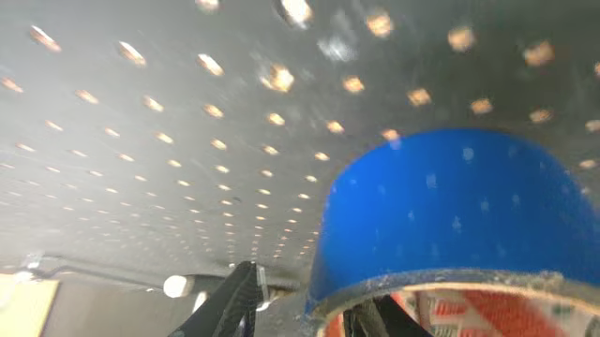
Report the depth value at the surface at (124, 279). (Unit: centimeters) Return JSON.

{"answer_cm": 52.5}

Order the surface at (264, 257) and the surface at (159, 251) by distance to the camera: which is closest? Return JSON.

{"answer": "surface at (264, 257)"}

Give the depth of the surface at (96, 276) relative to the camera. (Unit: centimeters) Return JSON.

{"answer_cm": 54.5}

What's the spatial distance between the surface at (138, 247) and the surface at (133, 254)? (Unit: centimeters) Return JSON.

{"answer_cm": 5.3}

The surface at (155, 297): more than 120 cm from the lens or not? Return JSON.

{"answer": false}

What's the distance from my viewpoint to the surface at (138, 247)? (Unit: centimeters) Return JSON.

{"answer_cm": 33.0}

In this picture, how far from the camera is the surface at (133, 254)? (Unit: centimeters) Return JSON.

{"answer_cm": 37.1}

